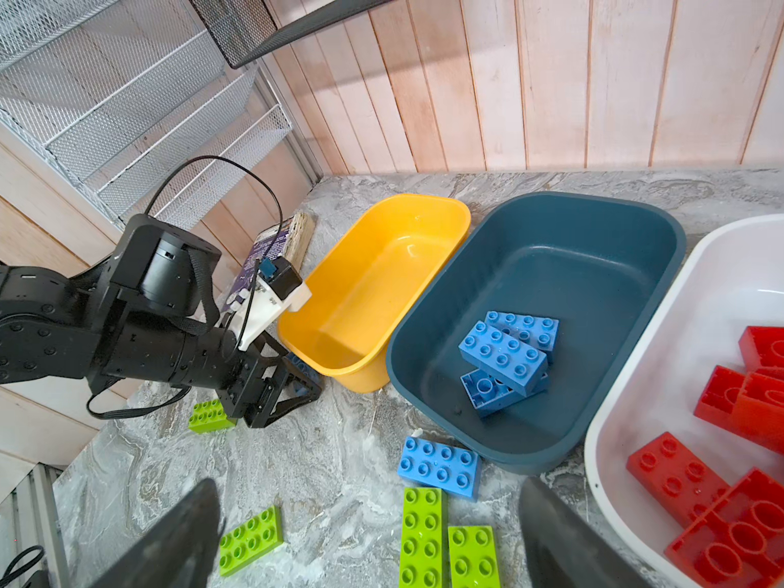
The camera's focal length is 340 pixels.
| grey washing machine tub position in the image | not in this picture |
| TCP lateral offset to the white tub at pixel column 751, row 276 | right by 0.298 m |
